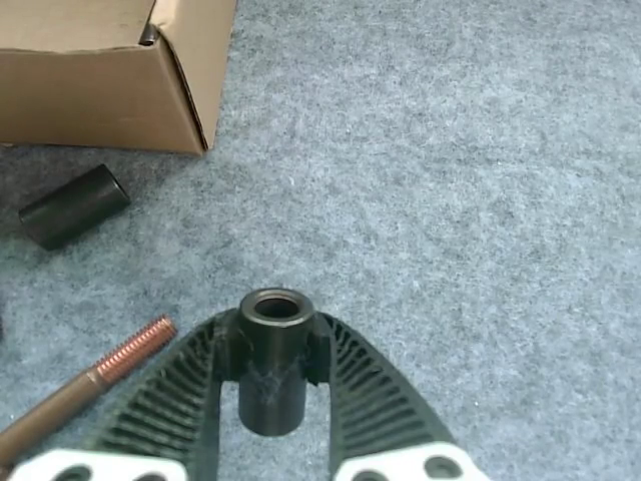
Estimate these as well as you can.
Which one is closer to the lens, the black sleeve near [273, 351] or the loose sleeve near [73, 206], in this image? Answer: The black sleeve, I think.
